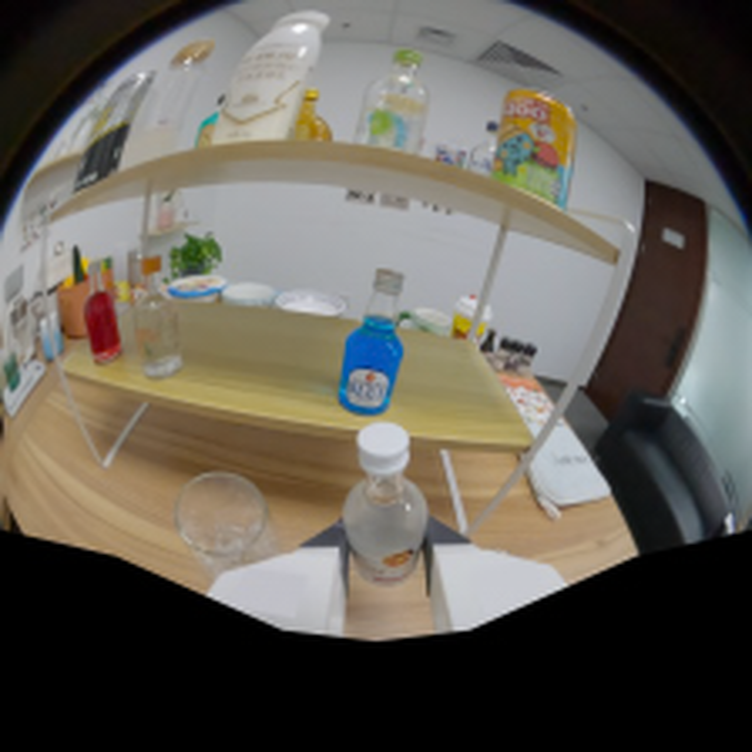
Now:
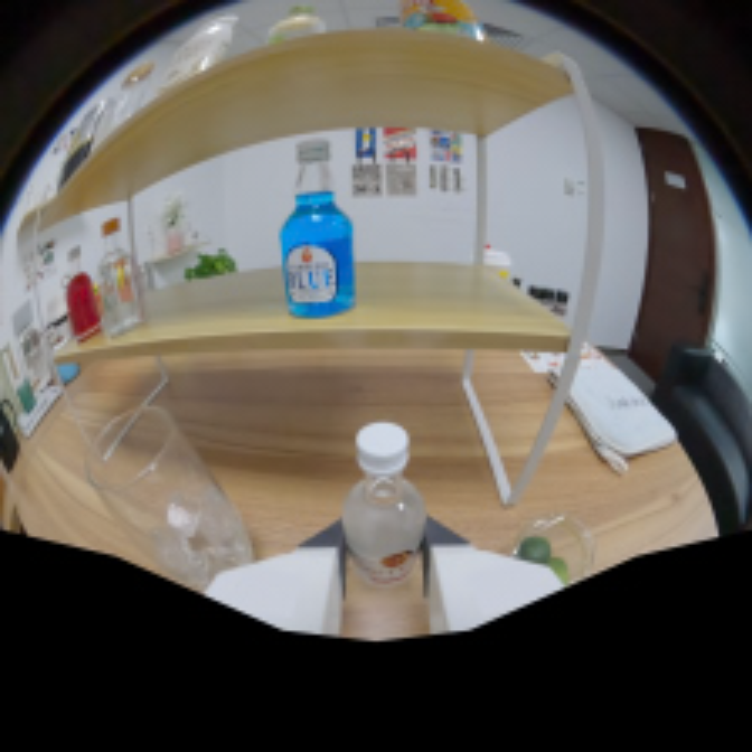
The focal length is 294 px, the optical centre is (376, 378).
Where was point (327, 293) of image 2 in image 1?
[377, 402]
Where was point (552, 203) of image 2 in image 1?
[538, 239]
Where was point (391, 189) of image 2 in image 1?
[384, 200]
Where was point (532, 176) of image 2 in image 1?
hidden
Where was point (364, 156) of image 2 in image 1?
hidden
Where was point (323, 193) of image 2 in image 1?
[390, 324]
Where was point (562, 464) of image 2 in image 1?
[507, 507]
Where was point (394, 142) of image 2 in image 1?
hidden
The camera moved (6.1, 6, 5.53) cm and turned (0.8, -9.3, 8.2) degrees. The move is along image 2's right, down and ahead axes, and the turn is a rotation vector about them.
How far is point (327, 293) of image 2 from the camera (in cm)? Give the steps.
Same point in image 1: (377, 402)
Lens distortion: small
Without the rotation = (377, 402) rotated by (-0.8, 9.3, -8.2) degrees = (429, 403)
Parallax in y = 403 - 293 = 110 px
Pixels from centre = 403 - 378 = 25 px
Depth = (focal length * move down - pixels from centre * move ahead) / parallax = (294 * 6 - 25 * 5.53) / 110 = (1764 - 138.25) / 110 = 1625.75 / 110 = 14.8 cm
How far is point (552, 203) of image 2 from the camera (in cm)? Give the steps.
Same point in image 1: (538, 239)
Lens distortion: too large to triangulate
Depth by eye: about 152.6 cm
